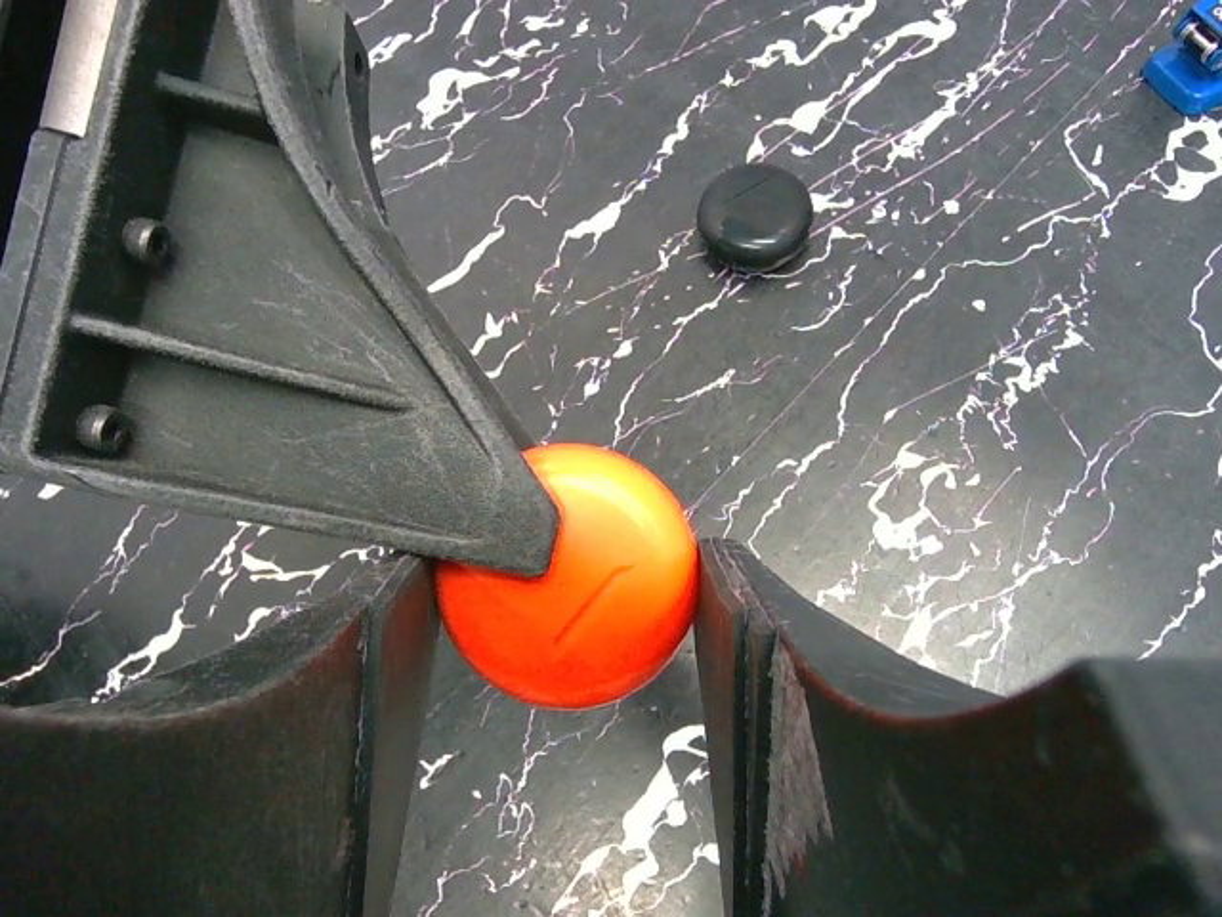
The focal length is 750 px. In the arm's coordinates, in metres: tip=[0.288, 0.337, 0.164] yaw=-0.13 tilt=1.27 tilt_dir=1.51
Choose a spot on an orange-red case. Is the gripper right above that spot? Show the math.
Orange-red case: pixel (569, 574)
Going straight down, the gripper lands at: (571, 550)
Offset right in the picture ≈ 0.003 m
Offset up in the picture ≈ -0.008 m
Picture right, in the arm's axes = (cos(yaw), sin(yaw)) = (cos(-0.13), sin(-0.13)) = (0.992, -0.130)
Picture up, in the arm's axes = (-sin(yaw), cos(yaw)) = (0.130, 0.992)
Move = offset right × picture right + offset up × picture up = 0.003 × (0.992, -0.130) + (-0.008) × (0.130, 0.992) = (0.002, -0.008) m
Target = tip + move = (0.288, 0.337) + (0.002, -0.008) = (0.290, 0.329) m
Length of the move = √(0.002² + (-0.008)²) = 0.008 m
Lined up (within 0.02 m)? 0.008 < 0.02, so yes
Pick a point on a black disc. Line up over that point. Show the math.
Black disc: pixel (753, 214)
Going straight down, the gripper lands at: (571, 550)
Offset right in the picture ≈ 0.048 m
Offset up in the picture ≈ 0.174 m
Picture right, in the arm's axes = (cos(yaw), sin(yaw)) = (cos(-0.13), sin(-0.13)) = (0.992, -0.130)
Picture up, in the arm's axes = (-sin(yaw), cos(yaw)) = (0.130, 0.992)
Move = offset right × picture right + offset up × picture up = 0.048 × (0.992, -0.130) + 0.174 × (0.130, 0.992) = (0.070, 0.166) m
Target = tip + move = (0.288, 0.337) + (0.070, 0.166) = (0.358, 0.503) m
Length of the move = √(0.070² + 0.166²) = 0.180 m
Already lined up (within 0.02 m)? 0.180 ≥ 0.02, so no
